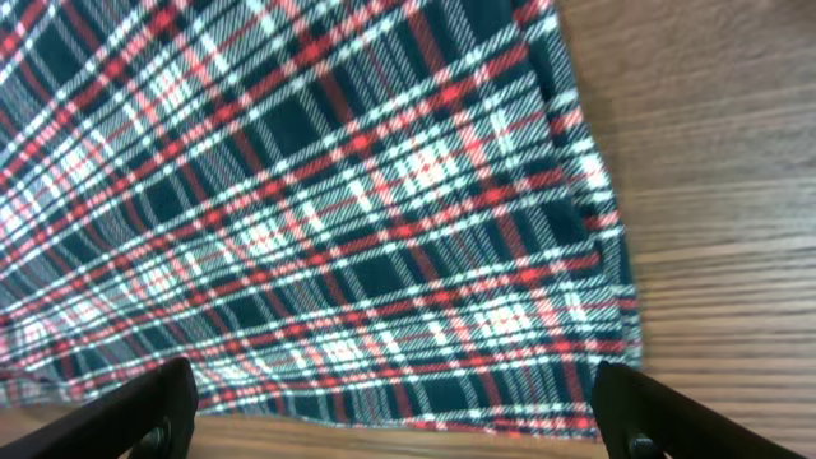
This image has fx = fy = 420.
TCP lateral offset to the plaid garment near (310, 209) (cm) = left: 4.1
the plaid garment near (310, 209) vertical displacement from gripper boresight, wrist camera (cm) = up: 0.4
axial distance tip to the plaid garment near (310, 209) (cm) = 9.5
